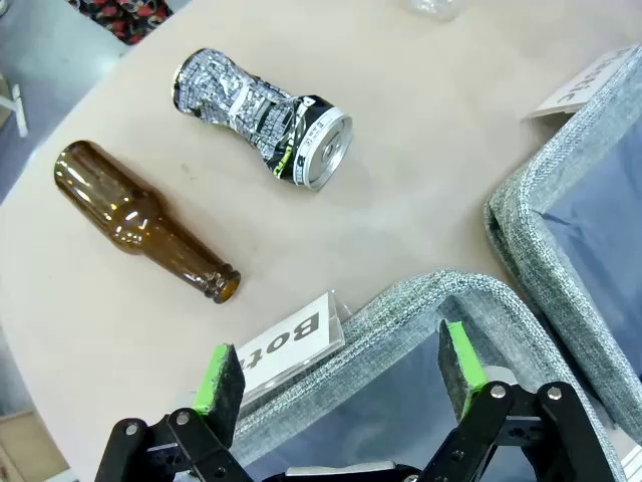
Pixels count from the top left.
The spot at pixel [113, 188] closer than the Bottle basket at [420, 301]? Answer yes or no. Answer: No.
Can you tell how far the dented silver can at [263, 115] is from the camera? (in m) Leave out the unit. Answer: 0.226
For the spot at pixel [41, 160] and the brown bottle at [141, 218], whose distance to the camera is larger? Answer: spot at pixel [41, 160]
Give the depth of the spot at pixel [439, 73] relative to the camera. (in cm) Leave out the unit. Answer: 25.3
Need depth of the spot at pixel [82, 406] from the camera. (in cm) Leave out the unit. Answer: 27.6
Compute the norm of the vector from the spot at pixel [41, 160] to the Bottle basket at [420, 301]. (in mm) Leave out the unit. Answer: 406
